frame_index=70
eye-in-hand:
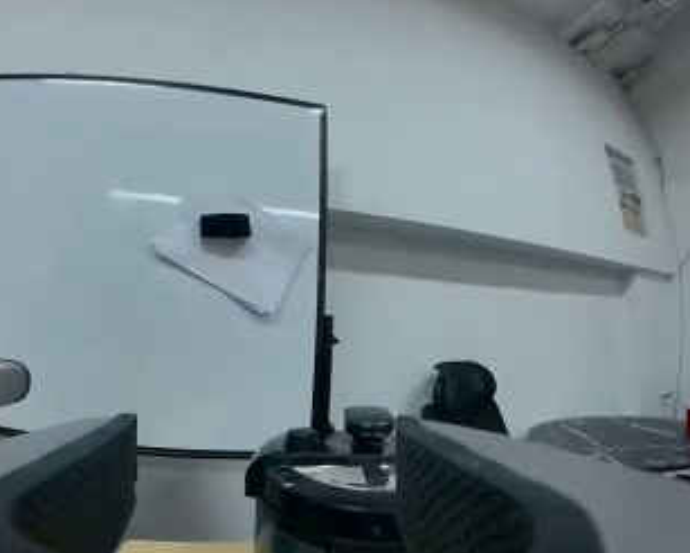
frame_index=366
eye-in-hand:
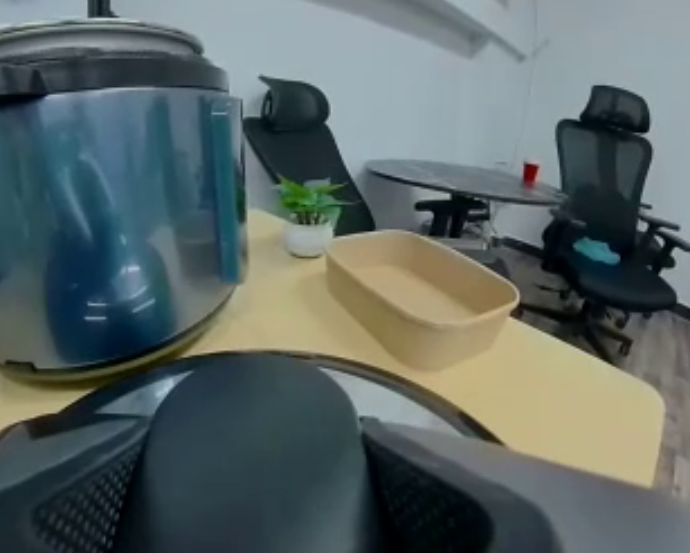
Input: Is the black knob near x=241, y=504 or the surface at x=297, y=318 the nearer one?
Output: the black knob near x=241, y=504
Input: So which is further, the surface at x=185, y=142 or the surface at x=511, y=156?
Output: the surface at x=511, y=156
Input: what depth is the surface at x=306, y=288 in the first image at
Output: 77.3 centimeters
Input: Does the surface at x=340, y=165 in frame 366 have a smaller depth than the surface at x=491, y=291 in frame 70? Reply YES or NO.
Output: YES
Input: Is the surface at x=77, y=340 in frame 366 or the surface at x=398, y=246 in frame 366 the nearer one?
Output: the surface at x=77, y=340 in frame 366
